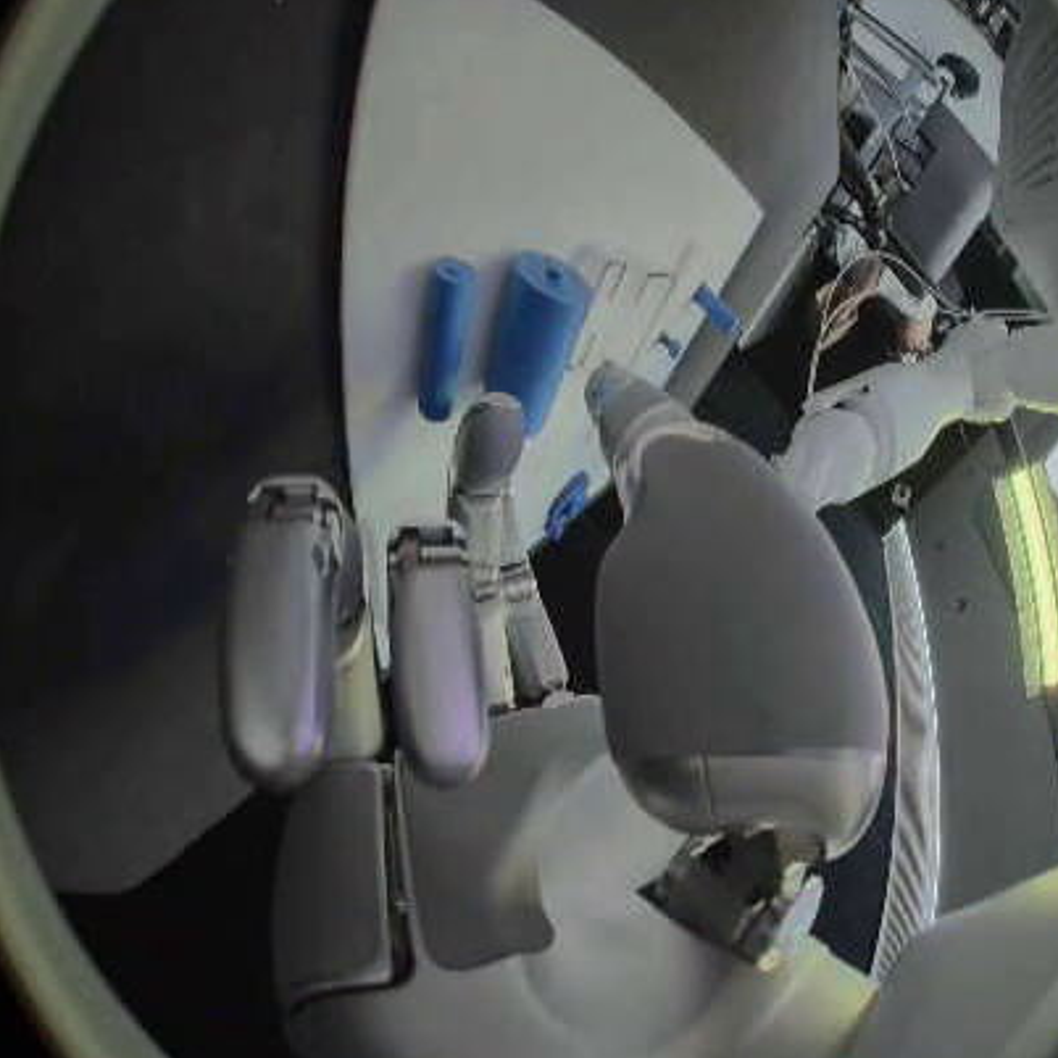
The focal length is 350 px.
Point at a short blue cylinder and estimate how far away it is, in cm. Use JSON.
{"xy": [546, 301], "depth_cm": 11.9}
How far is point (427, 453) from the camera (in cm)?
16.4
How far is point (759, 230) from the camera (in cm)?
33.4
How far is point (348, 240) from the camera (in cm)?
7.5
